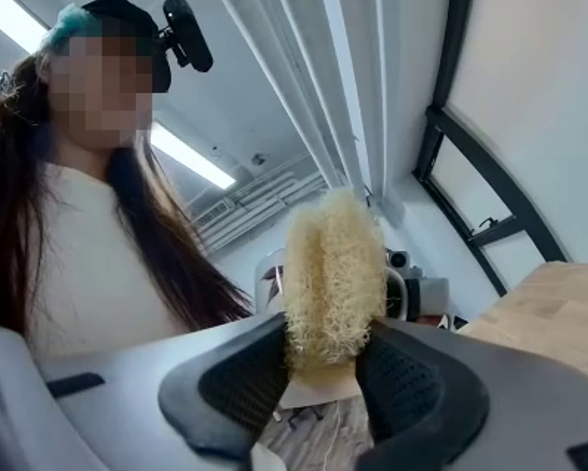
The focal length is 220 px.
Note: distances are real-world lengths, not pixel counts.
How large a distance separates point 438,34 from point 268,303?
1241 mm

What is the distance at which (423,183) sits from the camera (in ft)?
6.058

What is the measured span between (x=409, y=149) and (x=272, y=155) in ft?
5.621

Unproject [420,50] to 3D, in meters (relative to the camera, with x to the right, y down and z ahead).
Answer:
(0.563, -0.839, 0.708)

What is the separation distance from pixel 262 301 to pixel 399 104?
131.8 cm

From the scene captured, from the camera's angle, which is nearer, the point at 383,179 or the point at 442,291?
the point at 442,291

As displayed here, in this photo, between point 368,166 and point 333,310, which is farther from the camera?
point 368,166

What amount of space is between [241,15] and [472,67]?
1.041 metres

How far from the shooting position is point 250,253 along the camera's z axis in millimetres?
3252

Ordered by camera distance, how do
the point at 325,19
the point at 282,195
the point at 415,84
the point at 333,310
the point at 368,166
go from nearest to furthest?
the point at 333,310 → the point at 325,19 → the point at 415,84 → the point at 368,166 → the point at 282,195

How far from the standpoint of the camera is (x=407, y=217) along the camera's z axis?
6.871 feet

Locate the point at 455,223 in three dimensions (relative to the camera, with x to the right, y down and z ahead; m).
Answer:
(1.404, -0.071, 1.646)

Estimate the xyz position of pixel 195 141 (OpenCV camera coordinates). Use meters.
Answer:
(-1.022, -0.933, 2.075)

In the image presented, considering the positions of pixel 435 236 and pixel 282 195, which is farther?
pixel 282 195

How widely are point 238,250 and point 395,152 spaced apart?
2566 millimetres

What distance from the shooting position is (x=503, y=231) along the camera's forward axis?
42.92 inches

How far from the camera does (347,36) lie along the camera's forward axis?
2.308 feet

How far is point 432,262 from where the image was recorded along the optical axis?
1.968 metres

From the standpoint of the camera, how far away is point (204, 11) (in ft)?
3.345

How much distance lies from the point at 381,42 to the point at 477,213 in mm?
1367

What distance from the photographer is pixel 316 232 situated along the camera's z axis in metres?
0.104

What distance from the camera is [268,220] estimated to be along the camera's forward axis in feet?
10.914

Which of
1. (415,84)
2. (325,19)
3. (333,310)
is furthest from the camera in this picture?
(415,84)
